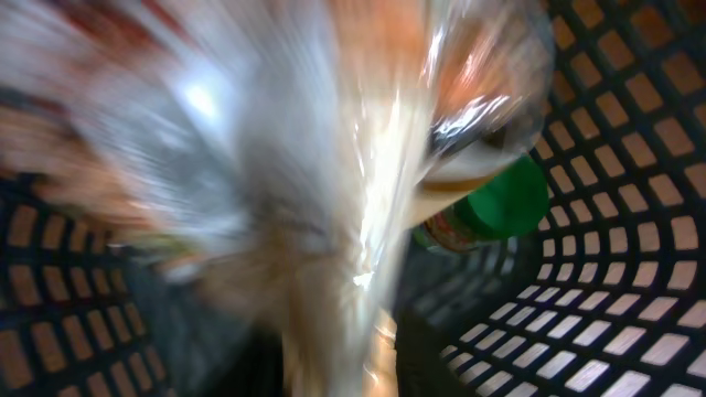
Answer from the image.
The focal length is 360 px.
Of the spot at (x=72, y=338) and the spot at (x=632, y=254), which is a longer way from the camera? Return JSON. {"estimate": "spot at (x=632, y=254)"}
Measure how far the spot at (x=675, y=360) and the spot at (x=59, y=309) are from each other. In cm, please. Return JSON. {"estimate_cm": 33.6}
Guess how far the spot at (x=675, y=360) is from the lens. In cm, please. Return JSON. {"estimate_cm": 18.5}
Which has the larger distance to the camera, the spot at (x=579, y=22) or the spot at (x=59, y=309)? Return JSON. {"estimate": "spot at (x=579, y=22)"}
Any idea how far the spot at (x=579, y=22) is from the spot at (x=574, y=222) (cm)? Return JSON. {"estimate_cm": 16.7}
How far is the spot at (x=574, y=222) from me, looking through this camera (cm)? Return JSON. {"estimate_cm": 32.2}
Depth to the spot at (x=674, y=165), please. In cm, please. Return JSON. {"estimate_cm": 24.1}
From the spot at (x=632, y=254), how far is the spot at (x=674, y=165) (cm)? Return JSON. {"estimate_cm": 7.1}
